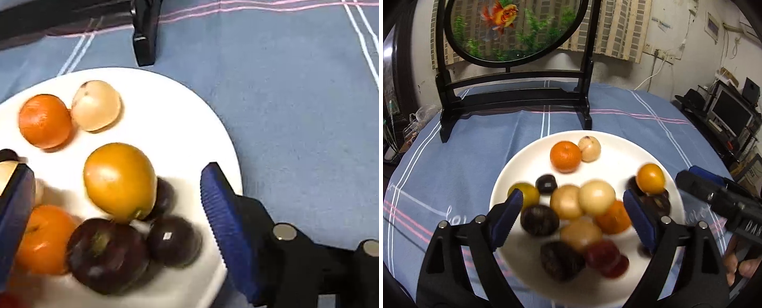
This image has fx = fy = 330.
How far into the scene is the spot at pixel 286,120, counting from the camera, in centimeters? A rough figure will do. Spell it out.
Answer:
twenty-three centimetres
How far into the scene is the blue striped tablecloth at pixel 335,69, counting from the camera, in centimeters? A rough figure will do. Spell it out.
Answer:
twenty-four centimetres
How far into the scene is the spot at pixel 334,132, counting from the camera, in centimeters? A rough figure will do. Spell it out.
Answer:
twenty-one centimetres
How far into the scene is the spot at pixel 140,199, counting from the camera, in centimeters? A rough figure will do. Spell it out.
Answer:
sixteen centimetres
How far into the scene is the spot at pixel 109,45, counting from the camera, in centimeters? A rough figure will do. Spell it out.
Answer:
thirty-four centimetres
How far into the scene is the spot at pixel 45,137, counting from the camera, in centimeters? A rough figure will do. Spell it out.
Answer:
twenty-four centimetres
